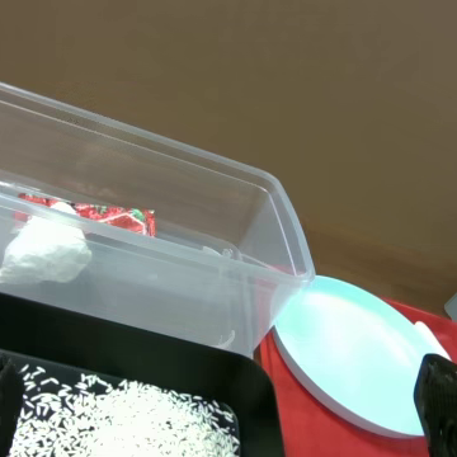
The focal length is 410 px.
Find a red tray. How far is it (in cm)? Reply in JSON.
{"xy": [317, 436], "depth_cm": 30.0}
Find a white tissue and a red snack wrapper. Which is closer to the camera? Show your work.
White tissue: at (47, 254), depth: about 25.7 cm
Red snack wrapper: at (135, 220), depth: about 41.9 cm
Comparison: 25.7 < 41.9
Answer: white tissue
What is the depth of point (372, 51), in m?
0.535
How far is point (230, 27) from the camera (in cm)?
51.7
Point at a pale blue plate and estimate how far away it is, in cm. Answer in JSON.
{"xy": [352, 347], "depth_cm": 39.5}
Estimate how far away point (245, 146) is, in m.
0.598
